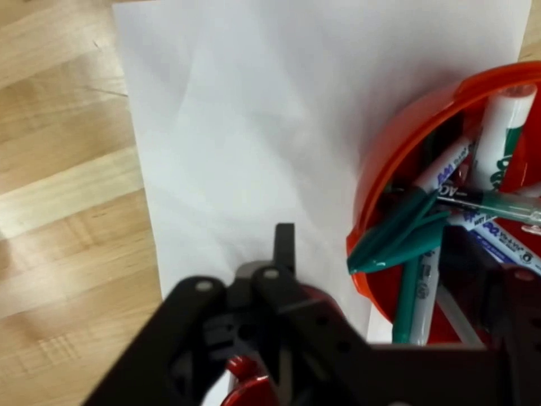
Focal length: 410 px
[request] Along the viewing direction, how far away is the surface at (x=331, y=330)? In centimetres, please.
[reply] approximately 9.0 cm
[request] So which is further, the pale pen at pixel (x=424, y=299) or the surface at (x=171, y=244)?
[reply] the surface at (x=171, y=244)
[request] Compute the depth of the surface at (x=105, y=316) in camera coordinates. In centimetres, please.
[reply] approximately 30.1 cm
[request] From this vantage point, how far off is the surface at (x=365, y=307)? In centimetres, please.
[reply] approximately 29.4 cm
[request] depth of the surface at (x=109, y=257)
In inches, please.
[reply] approximately 11.0 in
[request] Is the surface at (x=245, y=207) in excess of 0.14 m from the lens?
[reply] yes
